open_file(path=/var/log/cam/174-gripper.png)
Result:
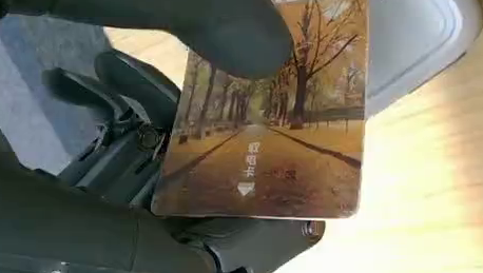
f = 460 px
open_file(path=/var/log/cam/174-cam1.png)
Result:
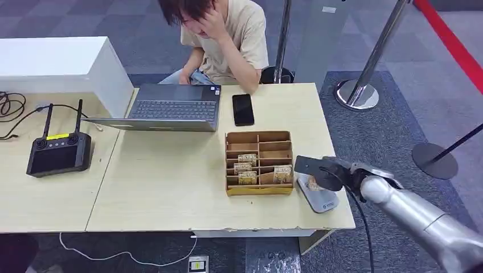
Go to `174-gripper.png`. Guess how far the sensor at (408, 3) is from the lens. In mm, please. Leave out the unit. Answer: 127
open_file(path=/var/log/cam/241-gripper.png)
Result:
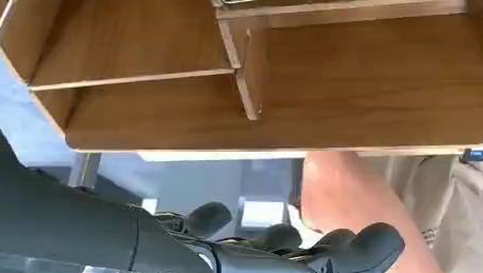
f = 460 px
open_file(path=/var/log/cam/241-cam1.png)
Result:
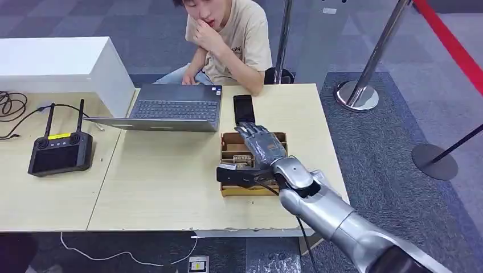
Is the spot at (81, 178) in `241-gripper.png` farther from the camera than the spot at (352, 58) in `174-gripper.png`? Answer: yes
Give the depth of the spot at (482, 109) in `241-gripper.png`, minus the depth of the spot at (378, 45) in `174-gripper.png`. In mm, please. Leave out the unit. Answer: 27
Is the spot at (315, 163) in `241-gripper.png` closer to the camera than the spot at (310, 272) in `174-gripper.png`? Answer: no
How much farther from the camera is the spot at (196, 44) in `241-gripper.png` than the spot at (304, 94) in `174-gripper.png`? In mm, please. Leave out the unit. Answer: 74
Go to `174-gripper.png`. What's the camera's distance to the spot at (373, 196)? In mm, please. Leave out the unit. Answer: 193
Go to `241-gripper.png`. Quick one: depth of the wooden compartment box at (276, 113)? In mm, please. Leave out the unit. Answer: 194
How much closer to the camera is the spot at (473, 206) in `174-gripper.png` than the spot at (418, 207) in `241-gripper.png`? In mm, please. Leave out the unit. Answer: 521
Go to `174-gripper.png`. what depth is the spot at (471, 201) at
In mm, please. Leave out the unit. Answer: 176
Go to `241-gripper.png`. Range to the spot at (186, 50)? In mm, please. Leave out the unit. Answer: 188
